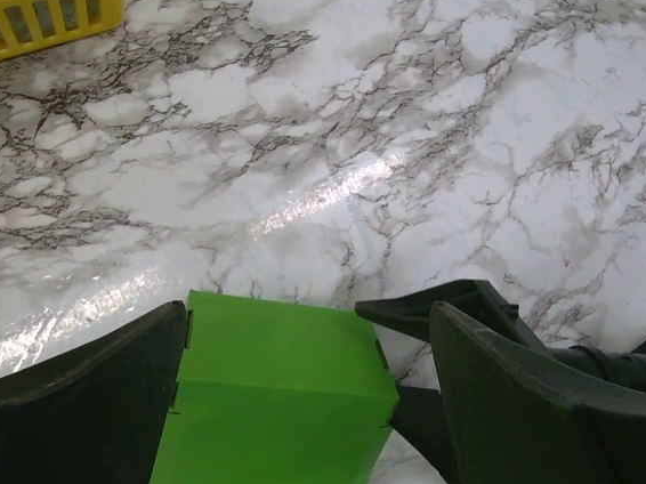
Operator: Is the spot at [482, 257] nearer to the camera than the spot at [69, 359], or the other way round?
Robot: It looks like the spot at [69, 359] is nearer.
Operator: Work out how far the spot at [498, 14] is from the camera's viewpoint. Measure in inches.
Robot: Close to 17.1 in.
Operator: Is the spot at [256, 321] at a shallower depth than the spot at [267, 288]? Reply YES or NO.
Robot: YES
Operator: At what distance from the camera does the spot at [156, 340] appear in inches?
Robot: Approximately 4.8 in.
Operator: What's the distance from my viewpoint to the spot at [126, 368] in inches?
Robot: That's 4.1 in.
